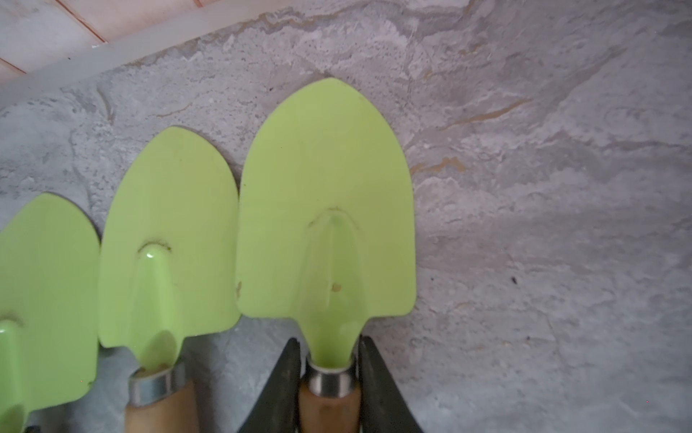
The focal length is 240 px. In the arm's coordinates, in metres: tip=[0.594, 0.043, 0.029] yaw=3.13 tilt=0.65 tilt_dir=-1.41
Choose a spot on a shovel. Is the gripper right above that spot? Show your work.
Shovel: at (49, 239)
Going straight down, the gripper lands at: (333, 351)
Offset right in the image ≈ -0.141 m
Offset up in the image ≈ 0.041 m
Image right, in the arm's axes = (cos(yaw), sin(yaw)) = (cos(3.13), sin(3.13)) = (-1.000, 0.012)
Image up, in the arm's axes = (-sin(yaw), cos(yaw)) = (-0.012, -1.000)
Move = offset right * image right + offset up * image up = -0.141 * (-1.000, 0.012) + 0.041 * (-0.012, -1.000) = (0.141, -0.043) m
Goal = tip + move = (0.594, 0.043) + (0.141, -0.043) = (0.735, 0.000) m
Distance to move = sqrt(0.141^2 + (-0.043)^2) = 0.147 m
Lined up (within 0.02 m)? 0.147 >= 0.02, so no
